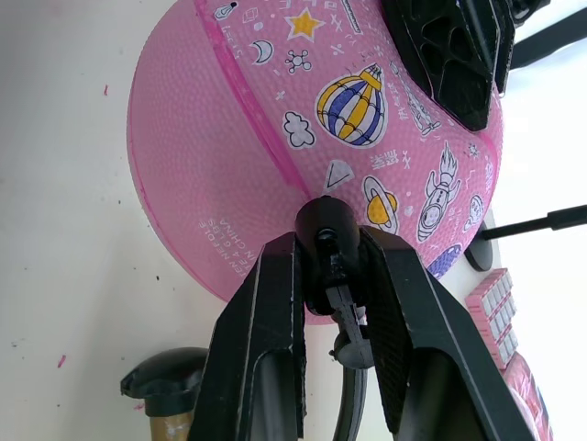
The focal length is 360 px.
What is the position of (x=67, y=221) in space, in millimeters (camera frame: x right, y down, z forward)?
(-115, 3, 178)

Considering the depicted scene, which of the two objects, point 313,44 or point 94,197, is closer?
point 313,44

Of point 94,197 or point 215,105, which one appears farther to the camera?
point 94,197

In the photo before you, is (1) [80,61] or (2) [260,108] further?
(1) [80,61]

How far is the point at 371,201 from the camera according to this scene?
0.352 feet

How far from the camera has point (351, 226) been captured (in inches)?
3.54

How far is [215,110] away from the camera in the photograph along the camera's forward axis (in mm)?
106

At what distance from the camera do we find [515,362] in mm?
480

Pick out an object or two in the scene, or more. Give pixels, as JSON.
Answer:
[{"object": "needle", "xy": [327, 242]}]

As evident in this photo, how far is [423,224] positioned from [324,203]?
43 mm

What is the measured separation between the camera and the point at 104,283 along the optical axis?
0.603 ft

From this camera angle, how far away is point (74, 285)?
17.4 cm

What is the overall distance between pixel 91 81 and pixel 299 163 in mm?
172

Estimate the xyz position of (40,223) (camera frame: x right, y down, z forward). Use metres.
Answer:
(-0.123, 0.004, 0.170)

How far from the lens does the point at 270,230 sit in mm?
110

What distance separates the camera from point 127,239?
197 millimetres

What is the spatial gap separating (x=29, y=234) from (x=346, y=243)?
0.159 metres
